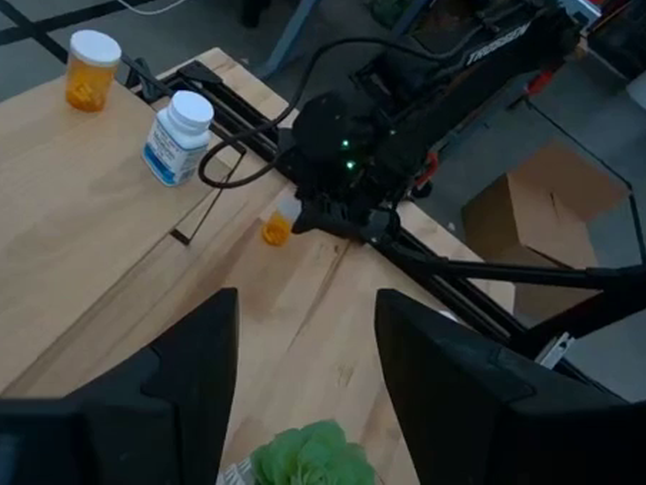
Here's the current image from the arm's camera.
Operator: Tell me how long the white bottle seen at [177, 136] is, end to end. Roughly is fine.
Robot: 9 centimeters end to end.
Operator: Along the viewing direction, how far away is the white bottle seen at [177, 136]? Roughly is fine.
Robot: 41 centimeters, roughly.
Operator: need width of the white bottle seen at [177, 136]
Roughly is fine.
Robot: Probably around 6 centimeters.
